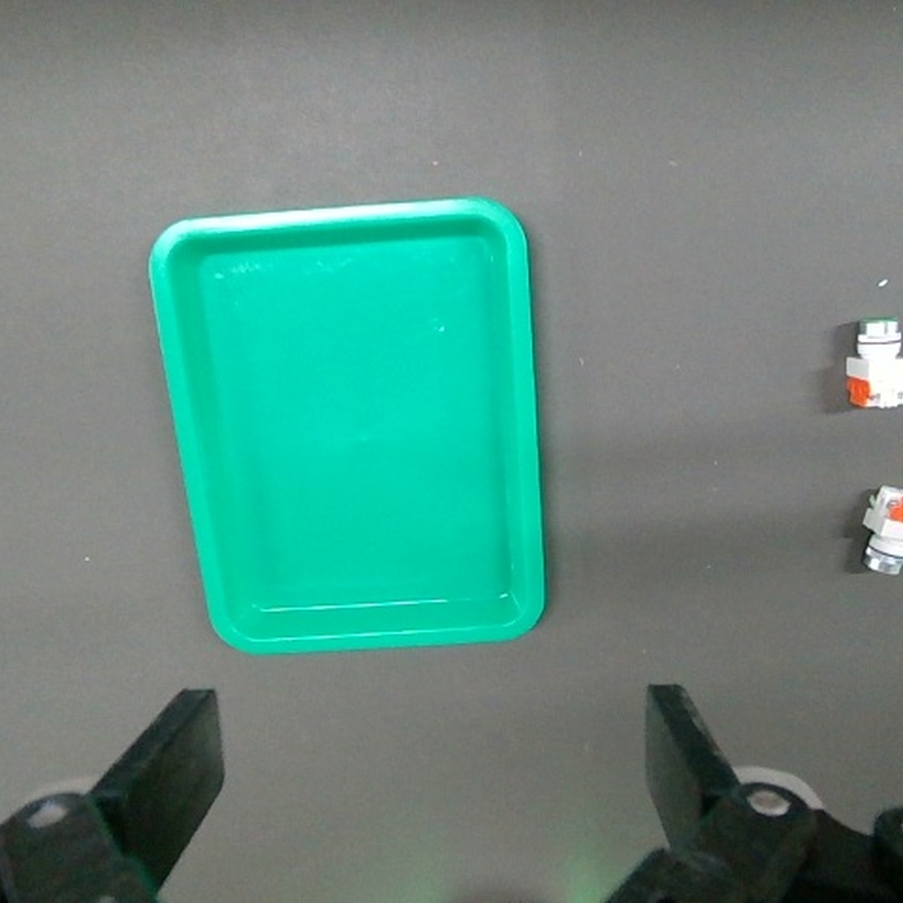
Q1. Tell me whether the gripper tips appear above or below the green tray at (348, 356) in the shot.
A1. Below.

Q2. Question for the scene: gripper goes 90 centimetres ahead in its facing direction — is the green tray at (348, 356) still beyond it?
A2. No.

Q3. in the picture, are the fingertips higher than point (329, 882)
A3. Yes.

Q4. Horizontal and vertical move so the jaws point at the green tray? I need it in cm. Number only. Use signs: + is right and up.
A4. -8.9, 10.5

